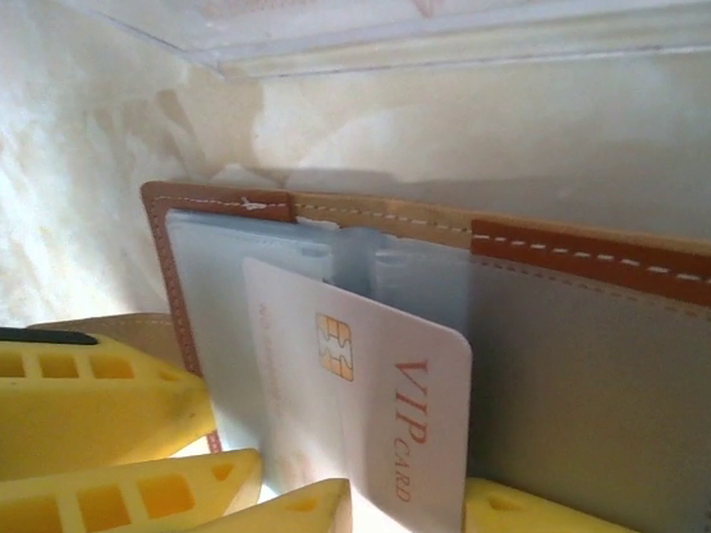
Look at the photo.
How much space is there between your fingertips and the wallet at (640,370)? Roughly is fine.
0.05 m
